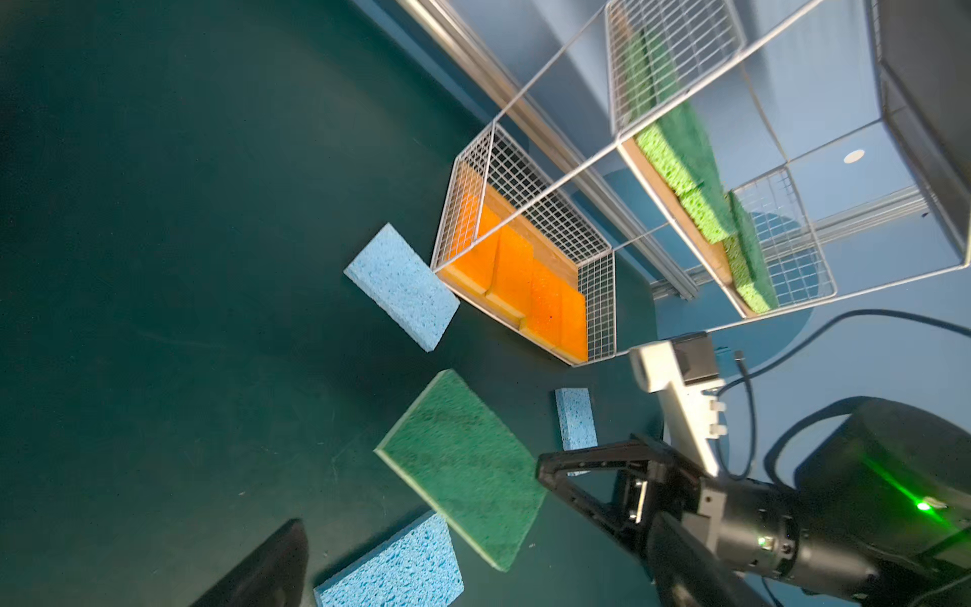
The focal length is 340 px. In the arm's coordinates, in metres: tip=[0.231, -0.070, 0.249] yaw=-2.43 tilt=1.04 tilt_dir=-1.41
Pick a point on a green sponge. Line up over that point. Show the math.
Green sponge: at (450, 447)
Where the gripper would land: (277, 481)
Gap right in the image ~ 0.081 m
Gap up in the image ~ 0.021 m
Image right, in the arm's axes = (cos(yaw), sin(yaw)) = (cos(-2.43), sin(-2.43)) = (-0.757, -0.653)
Image up, in the arm's axes = (-sin(yaw), cos(yaw)) = (0.653, -0.757)
Move = gap right * image right + gap up * image up = 0.081 * (-0.757, -0.653) + 0.021 * (0.653, -0.757) = (-0.048, -0.069) m
Target = tip + move = (0.231, -0.070) + (-0.048, -0.069) = (0.183, -0.139) m
Distance to move = sqrt((-0.048)**2 + (-0.069)**2) = 0.084 m
Lined up before moving (within 0.02 m)? 0.084 >= 0.02, so no
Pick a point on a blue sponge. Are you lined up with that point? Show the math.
Blue sponge: at (389, 270)
Where the gripper would land: (277, 481)
Gap right in the image ~ 0.064 m
Gap up in the image ~ 0.181 m
Image right, in the arm's axes = (cos(yaw), sin(yaw)) = (cos(-2.43), sin(-2.43)) = (-0.757, -0.653)
Image up, in the arm's axes = (-sin(yaw), cos(yaw)) = (0.653, -0.757)
Move = gap right * image right + gap up * image up = 0.064 * (-0.757, -0.653) + 0.181 * (0.653, -0.757) = (0.070, -0.179) m
Target = tip + move = (0.231, -0.070) + (0.070, -0.179) = (0.301, -0.249) m
Distance to move = sqrt(0.070**2 + (-0.179)**2) = 0.192 m
Lined up (within 0.02 m)? 0.192 >= 0.02, so no
